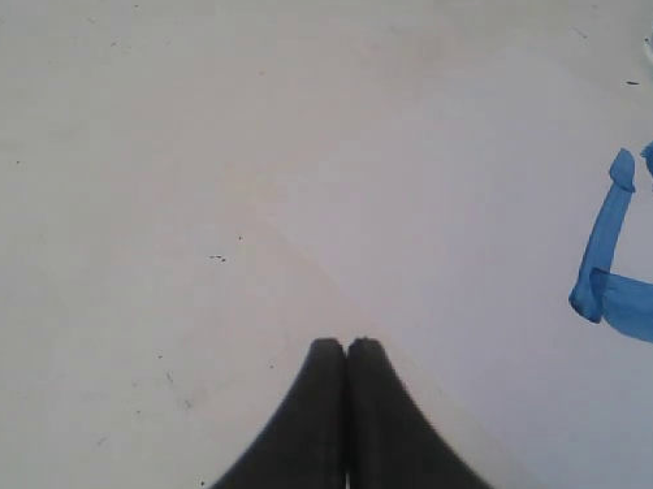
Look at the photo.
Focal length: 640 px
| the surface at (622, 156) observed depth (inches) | 13.2 |
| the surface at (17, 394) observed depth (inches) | 11.1 |
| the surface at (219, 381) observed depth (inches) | 10.7 |
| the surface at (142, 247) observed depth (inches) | 13.1 |
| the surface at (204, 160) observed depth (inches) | 14.8 |
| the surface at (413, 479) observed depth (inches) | 2.9 |
